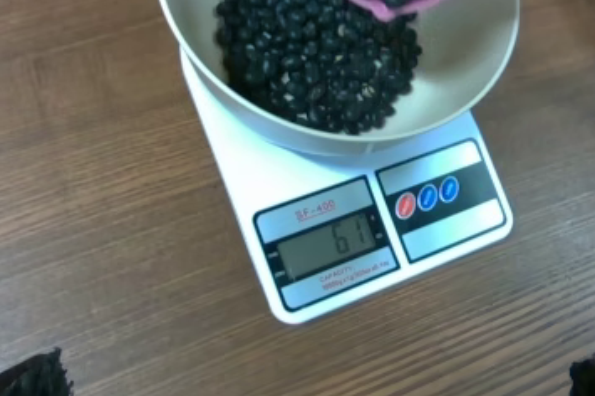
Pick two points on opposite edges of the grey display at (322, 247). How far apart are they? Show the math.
Actual span ≈ 4.9 cm
Edge pixels: (284, 262), (369, 229)
Span in pixels = √((369 - 284)² + (262 - 229)²) = 91 px
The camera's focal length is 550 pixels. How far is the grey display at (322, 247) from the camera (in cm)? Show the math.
Distance = focal length · actual span / span in pixels = 550 · 4.9 / 91 = 29.6 cm
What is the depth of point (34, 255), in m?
0.281
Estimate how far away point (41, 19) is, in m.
0.316
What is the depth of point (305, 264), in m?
0.288
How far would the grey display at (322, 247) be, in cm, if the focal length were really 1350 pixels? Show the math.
Distance = focal length · actual span / span in pixels = 1350 · 4.9 / 91 = 72.7 cm
